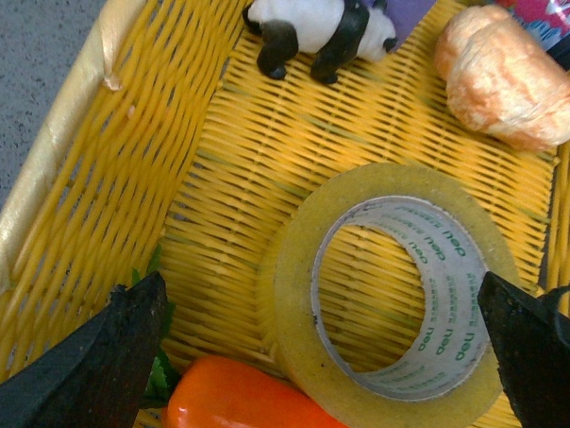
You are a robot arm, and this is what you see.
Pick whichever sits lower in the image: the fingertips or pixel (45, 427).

In the image, pixel (45, 427) appears lower than the fingertips.

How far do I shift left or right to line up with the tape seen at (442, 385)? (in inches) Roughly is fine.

My estimate is 2 inches to the right.

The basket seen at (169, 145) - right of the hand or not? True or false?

false

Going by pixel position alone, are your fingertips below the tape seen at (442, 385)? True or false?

False.

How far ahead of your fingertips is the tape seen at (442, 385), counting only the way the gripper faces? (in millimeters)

That'd be 19 millimeters.

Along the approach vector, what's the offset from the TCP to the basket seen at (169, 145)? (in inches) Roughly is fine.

Around 4 inches forward.

